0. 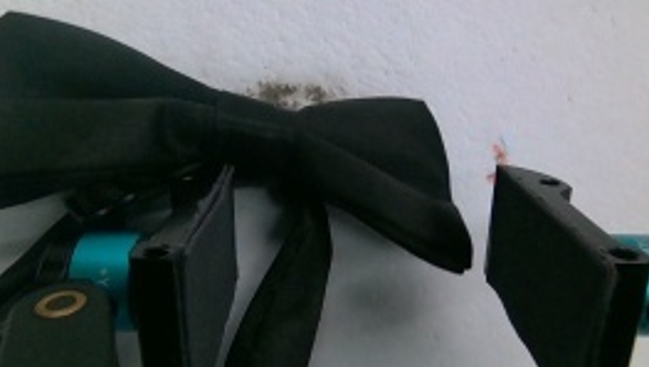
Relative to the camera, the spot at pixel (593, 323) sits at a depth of 7.1 cm.
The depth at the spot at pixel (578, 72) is 15.9 cm.
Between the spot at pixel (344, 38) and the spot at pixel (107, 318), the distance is 9.6 cm.
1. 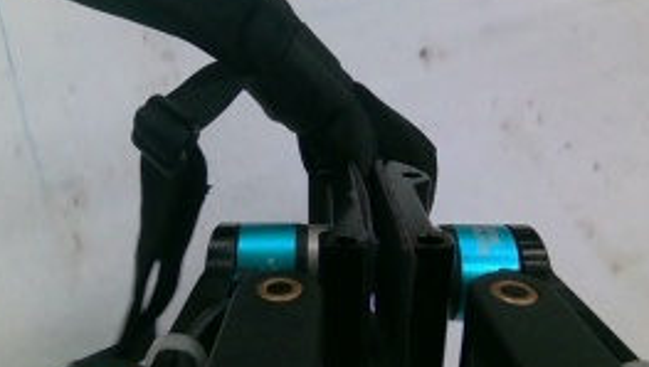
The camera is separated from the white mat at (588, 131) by 23.7 cm.
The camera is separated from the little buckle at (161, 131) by 9.8 cm.
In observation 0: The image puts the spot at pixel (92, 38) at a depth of 9.2 cm.
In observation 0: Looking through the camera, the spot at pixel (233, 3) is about 13.0 cm away.
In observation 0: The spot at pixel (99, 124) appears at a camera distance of 8.4 cm.
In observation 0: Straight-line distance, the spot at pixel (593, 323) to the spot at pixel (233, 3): 10.3 cm.
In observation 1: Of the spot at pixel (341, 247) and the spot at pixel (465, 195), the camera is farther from the spot at pixel (465, 195).
